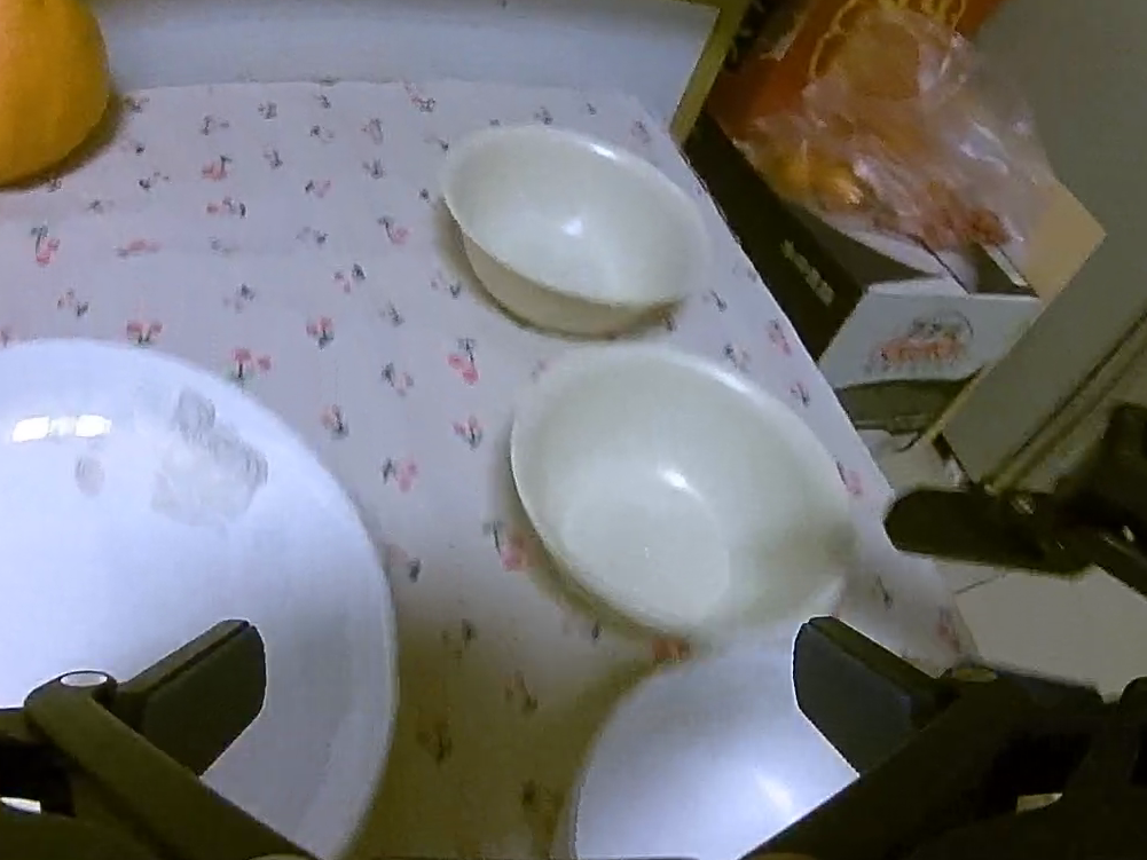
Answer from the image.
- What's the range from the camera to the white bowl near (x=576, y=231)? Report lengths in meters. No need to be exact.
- roughly 0.37 m
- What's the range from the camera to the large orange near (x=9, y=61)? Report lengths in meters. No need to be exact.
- roughly 0.26 m
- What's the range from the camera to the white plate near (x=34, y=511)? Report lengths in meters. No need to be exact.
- roughly 0.21 m
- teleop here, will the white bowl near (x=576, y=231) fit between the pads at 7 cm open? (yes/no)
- no
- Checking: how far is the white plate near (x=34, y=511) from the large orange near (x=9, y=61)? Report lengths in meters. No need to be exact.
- roughly 0.18 m
